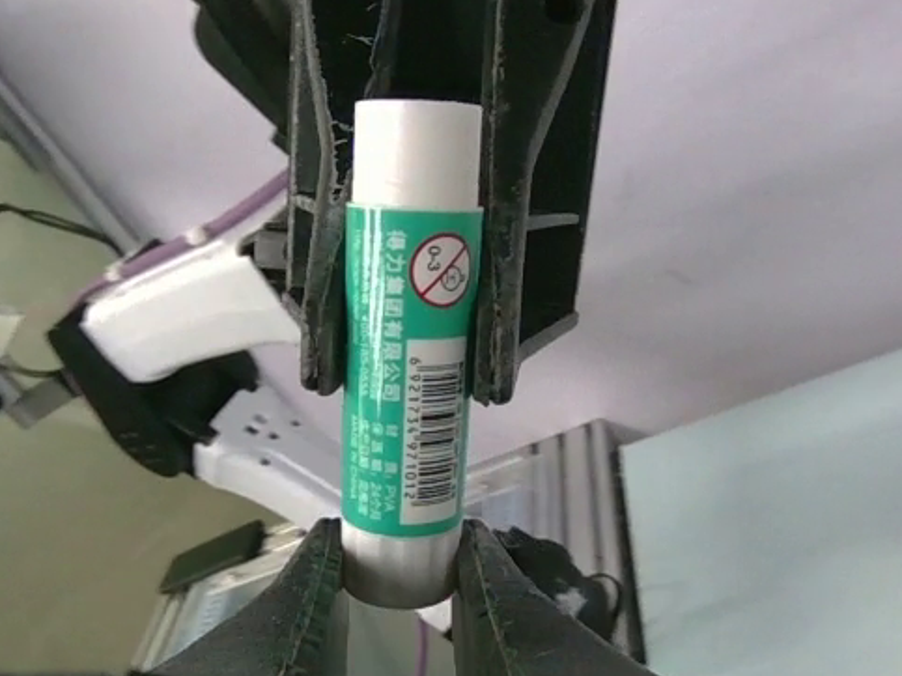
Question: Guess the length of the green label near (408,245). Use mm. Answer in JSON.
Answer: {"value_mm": 47}

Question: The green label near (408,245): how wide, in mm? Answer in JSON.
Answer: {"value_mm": 17}

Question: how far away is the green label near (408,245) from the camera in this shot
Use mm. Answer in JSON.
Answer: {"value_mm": 106}

